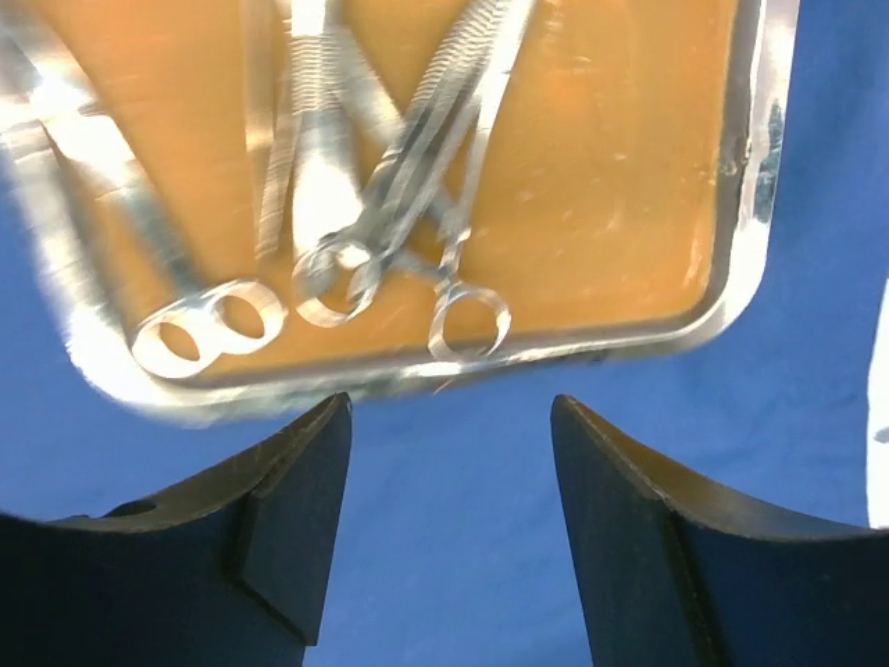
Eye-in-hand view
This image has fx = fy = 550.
Along the line the hand is pointing, how far ahead of the fingertips does the thin silver instrument at [60, 93] lie?
1: 3.4 in
2: 1.7 in
Answer: 1
does the gripper need to shift right to line up with the thin silver instrument at [60, 93]
1: No
2: Yes
Answer: 1
